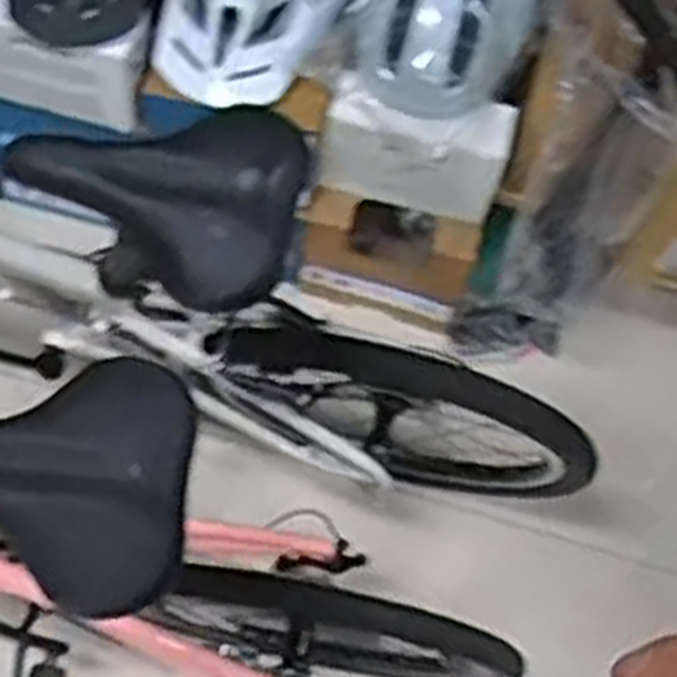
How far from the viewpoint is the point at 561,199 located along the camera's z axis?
1.447 meters

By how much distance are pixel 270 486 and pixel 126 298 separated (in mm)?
451

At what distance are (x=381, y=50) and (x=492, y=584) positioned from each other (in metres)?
0.670

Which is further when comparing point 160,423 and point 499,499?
point 499,499

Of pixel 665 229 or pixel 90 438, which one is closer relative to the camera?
pixel 90 438

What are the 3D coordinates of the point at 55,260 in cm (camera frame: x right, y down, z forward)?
(-28.9, -8.0, 115.9)

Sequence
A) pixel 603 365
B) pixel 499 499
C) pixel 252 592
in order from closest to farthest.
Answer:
pixel 252 592 → pixel 499 499 → pixel 603 365

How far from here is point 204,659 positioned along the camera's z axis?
3.934ft

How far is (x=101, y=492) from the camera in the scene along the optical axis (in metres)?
0.746

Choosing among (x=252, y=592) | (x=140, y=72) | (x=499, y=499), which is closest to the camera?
(x=252, y=592)

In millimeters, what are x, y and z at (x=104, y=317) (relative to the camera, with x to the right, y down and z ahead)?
(-248, -22, 1214)

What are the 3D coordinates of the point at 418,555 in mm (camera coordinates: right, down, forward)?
(95, 264, 1461)

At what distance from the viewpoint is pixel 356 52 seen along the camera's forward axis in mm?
1426

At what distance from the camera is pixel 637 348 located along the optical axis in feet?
5.628

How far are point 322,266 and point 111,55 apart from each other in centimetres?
44.6

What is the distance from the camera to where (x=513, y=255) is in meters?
1.447

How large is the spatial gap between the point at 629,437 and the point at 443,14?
74.0cm

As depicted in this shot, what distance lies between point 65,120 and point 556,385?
31.77 inches

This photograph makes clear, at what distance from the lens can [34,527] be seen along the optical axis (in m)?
0.744

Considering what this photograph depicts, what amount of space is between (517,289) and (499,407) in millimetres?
372

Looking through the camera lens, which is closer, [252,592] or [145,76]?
[252,592]

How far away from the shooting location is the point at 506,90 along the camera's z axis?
1428 mm

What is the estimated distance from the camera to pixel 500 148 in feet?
4.689
